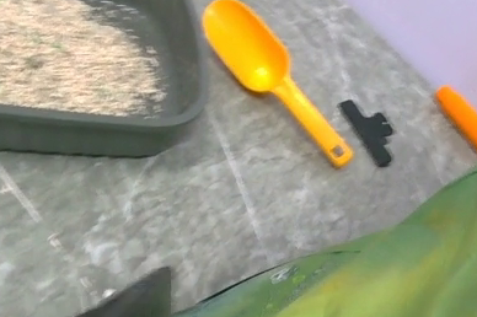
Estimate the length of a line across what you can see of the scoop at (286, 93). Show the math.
Physical size ≈ 22.9 cm
Opposite edges: (211, 3), (345, 163)
Size in pixels = √((345 − 211)² + (163 − 3)²) = 209 px
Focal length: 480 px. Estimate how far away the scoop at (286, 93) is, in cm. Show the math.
Depth = focal length × physical size ÷ size in pixels = 480 × 22.9 ÷ 209 = 52.6 cm
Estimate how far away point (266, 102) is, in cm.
55.1
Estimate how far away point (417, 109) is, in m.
0.684
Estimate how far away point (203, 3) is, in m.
0.610
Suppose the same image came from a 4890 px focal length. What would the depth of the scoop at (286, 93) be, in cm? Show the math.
Depth = focal length × physical size ÷ size in pixels = 4890 × 22.9 ÷ 209 = 535.8 cm
